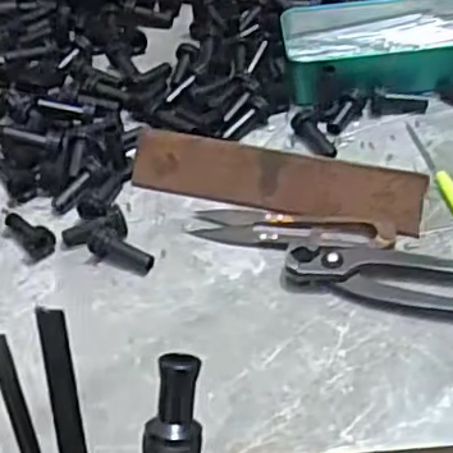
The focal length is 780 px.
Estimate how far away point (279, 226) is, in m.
0.44
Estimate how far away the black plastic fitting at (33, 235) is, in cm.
46.0
